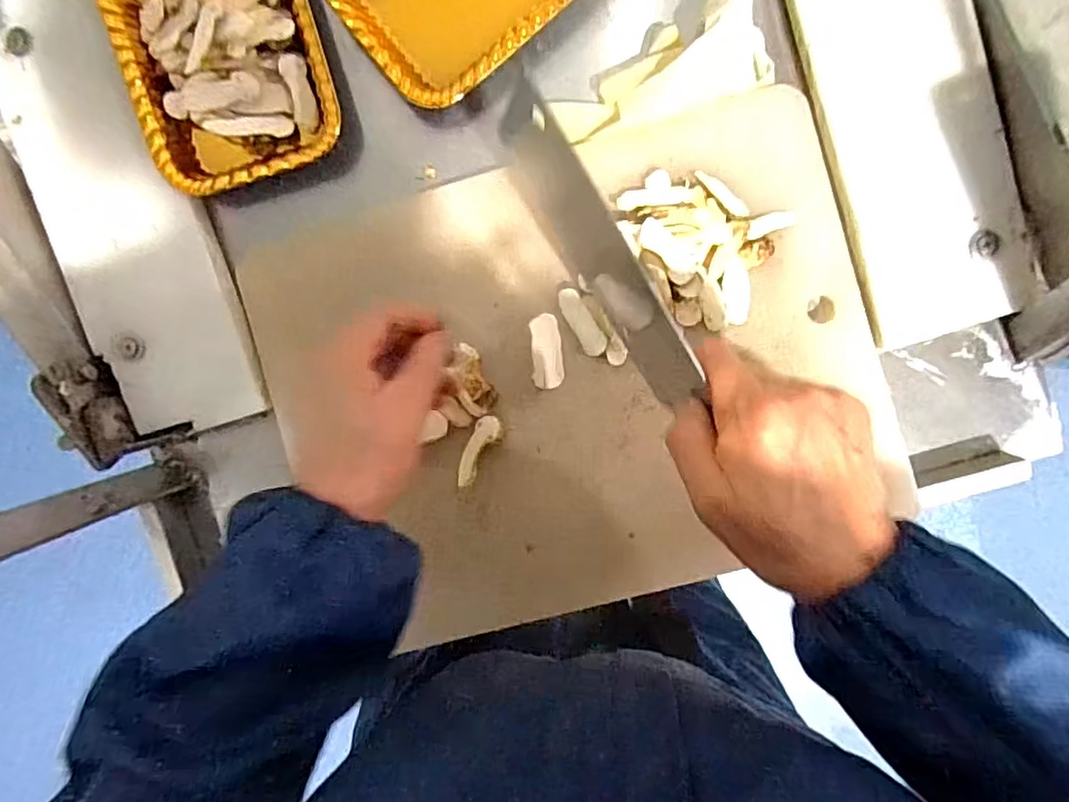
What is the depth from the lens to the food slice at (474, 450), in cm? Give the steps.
Edge pixels: (494, 416), (461, 488)
Physical size across the line of sight ≈ 5.2 cm
Apparent size = sqrt((494 - 461)^2 + (488 - 416)^2) = 79 px
Focal length ≈ 620 px
Distance = focal length * physical size / apparent size = 620 * 5.2 / 79 = 40.8 cm
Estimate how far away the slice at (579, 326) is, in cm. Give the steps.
Edge pixels: (561, 288), (602, 355)
Physical size across the line of sight ≈ 4.9 cm
Apparent size = sqrt((602 - 561)^2 + (355 - 288)^2) = 79 px
Distance = focal length * physical size / apparent size = 620 * 4.9 / 79 = 38.5 cm
